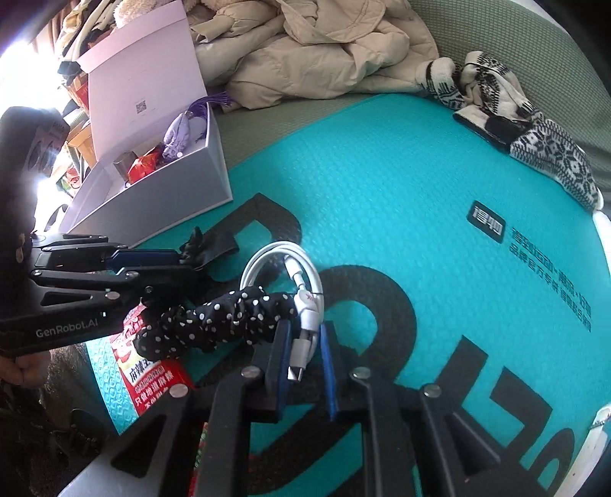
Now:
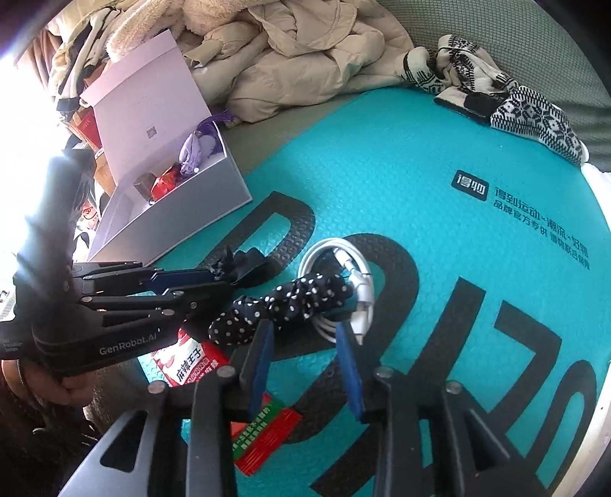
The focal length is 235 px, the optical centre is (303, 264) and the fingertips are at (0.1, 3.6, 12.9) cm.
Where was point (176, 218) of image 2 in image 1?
[150, 207]
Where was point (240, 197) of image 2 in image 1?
[219, 194]
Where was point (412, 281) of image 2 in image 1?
[409, 335]
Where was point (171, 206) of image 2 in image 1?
[147, 192]
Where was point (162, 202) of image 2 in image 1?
[138, 186]
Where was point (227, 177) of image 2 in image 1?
[209, 169]
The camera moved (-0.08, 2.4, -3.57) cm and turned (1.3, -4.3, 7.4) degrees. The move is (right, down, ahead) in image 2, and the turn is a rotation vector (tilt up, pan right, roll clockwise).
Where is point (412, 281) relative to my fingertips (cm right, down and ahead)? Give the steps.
In image 1: (409, 335)
Lens distortion: too large to triangulate
Depth by eye ≈ 15.4 cm
Right of the camera ≈ 7.8 cm
Down from the camera ≈ 1.2 cm
From the fingertips = (right, down, depth) − fingertips = (7.8, 1.2, 15.4) − (0.1, 3.6, 12.9) = (7.7, -2.4, 2.5) cm
Between the fingers? no
